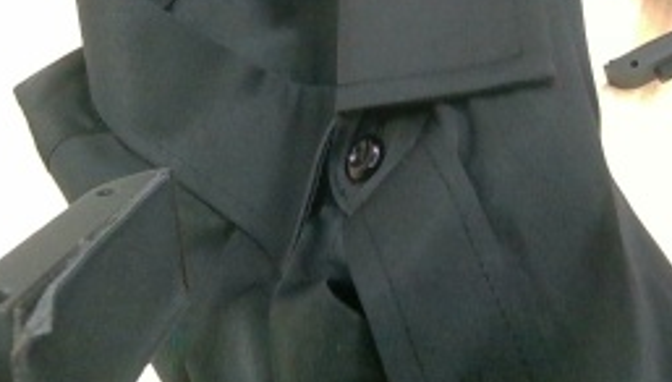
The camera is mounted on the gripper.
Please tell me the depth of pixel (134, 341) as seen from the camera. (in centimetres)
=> 8.1 cm
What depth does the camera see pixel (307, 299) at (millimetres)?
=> 100 mm
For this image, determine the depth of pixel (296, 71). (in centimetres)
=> 17.8 cm
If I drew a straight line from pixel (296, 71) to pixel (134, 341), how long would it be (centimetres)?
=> 11.3 cm
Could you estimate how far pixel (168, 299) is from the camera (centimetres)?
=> 9.1 cm
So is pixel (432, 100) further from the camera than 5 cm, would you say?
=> yes
